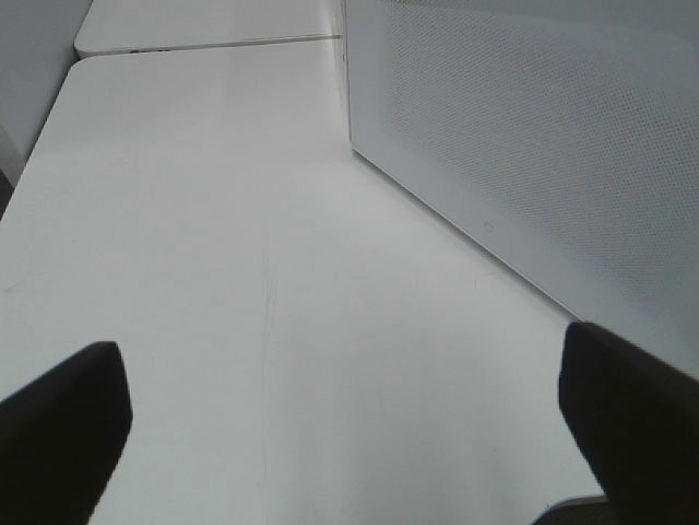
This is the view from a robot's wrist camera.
**In gripper-forward terms, how far away is the white microwave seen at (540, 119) from the tips? Reply in plain English.**
Counting only the direction the gripper points, the white microwave is ahead of the jaw tips by 0.241 m.

**Need to align with the white microwave: what's my horizontal and vertical correction? Reply in plain English.**
To line the gripper up with the white microwave, it should move 0.124 m to the right and 0.021 m up.

